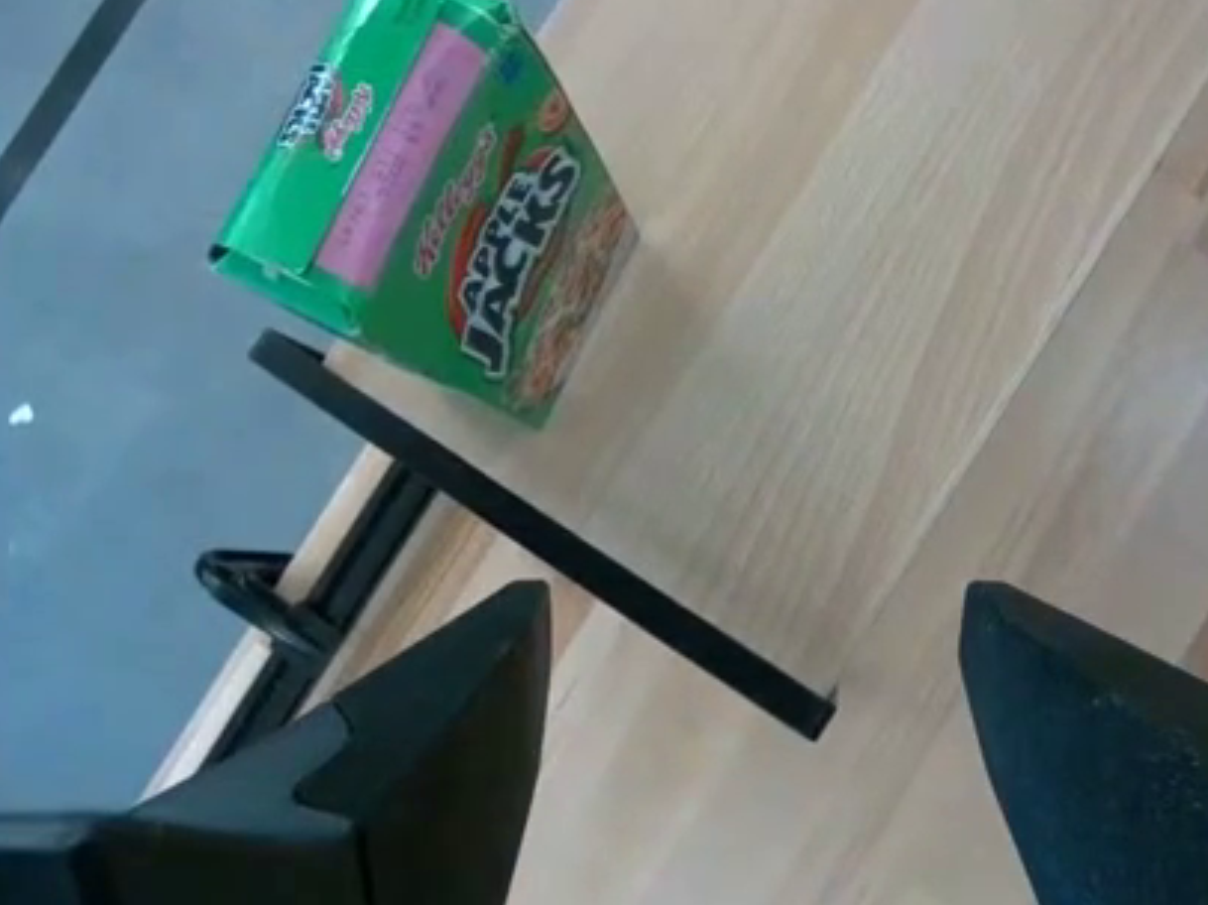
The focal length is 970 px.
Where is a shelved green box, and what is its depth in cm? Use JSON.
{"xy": [438, 186], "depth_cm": 19.8}
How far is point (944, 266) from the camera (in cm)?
29.1
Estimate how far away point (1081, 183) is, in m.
0.29
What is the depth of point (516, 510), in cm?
26.7
